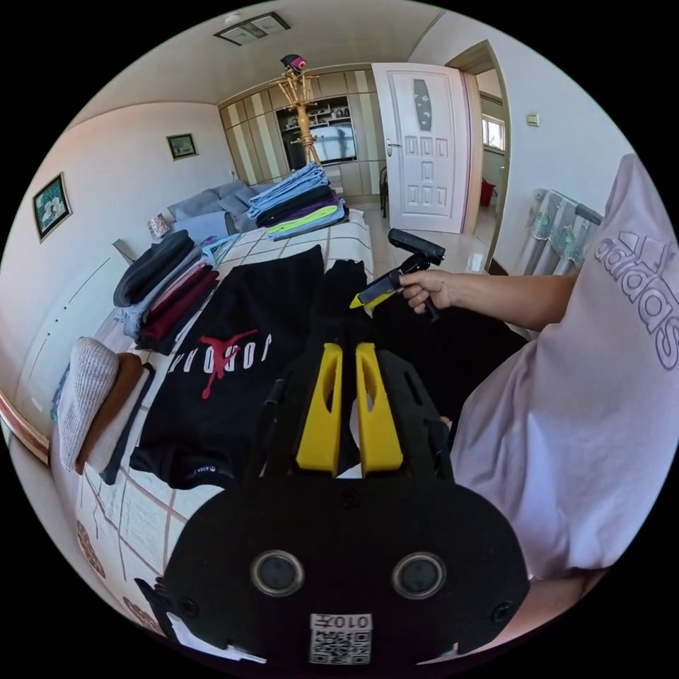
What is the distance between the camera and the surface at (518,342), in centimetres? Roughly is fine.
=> 40 cm
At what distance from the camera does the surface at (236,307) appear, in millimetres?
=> 588 mm
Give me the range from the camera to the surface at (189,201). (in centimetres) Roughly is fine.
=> 199 cm
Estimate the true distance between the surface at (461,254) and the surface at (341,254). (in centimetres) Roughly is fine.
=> 211 cm
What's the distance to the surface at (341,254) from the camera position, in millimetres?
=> 753 mm
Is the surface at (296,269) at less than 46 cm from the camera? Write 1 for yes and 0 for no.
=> 0
